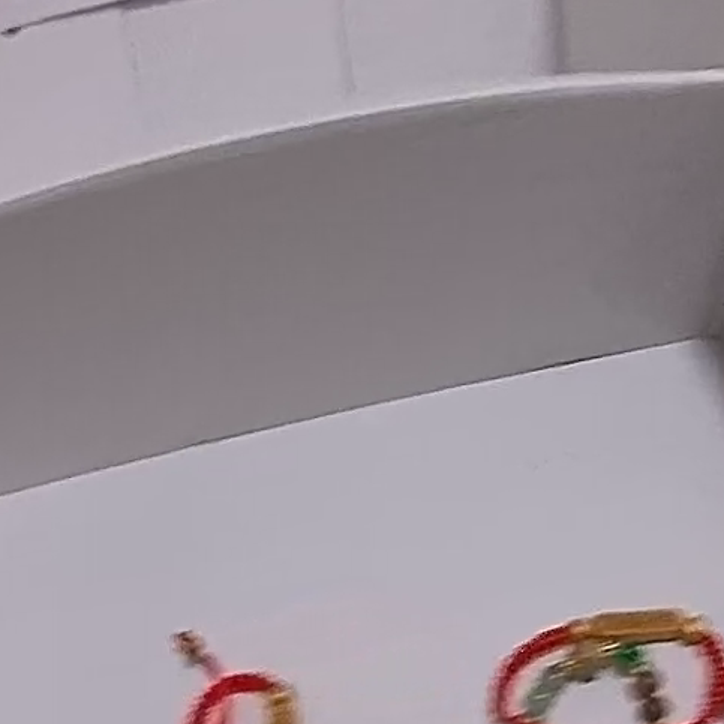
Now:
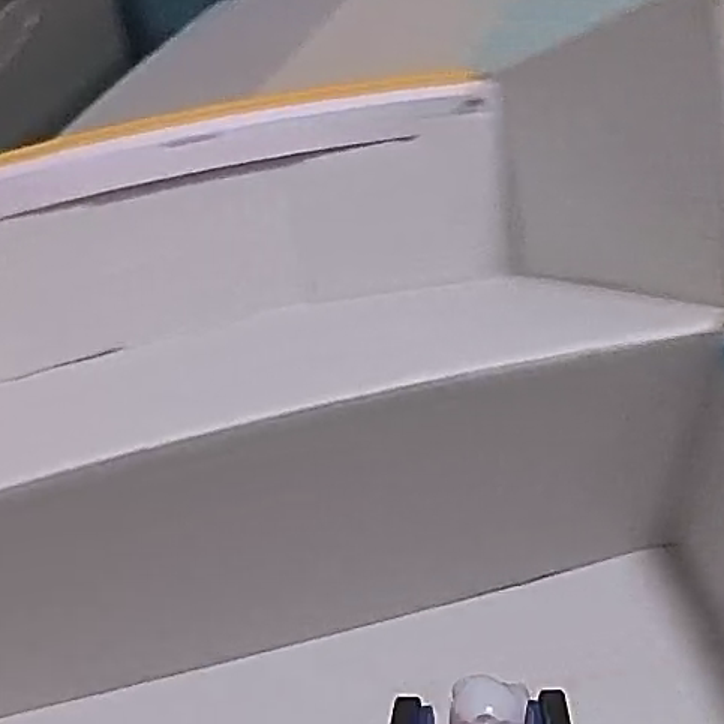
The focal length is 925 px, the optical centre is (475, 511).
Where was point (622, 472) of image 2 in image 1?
[670, 238]
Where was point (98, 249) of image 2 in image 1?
[129, 52]
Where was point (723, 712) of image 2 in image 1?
out of view
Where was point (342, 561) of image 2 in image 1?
[366, 314]
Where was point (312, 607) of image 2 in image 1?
[332, 371]
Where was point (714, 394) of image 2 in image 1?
out of view
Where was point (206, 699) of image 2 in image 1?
[212, 472]
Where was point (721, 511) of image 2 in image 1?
out of view
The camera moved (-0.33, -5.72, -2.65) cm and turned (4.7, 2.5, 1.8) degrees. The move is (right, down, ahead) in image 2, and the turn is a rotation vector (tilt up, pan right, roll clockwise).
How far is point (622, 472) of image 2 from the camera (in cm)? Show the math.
Match in image 1: (670, 238)
Lens distortion: too large to triangulate
Estimated depth ≈ 34.5 cm
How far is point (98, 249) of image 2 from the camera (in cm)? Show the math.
Match in image 1: (129, 52)
Lens distortion: too large to triangulate
Estimated depth ≈ 44.3 cm
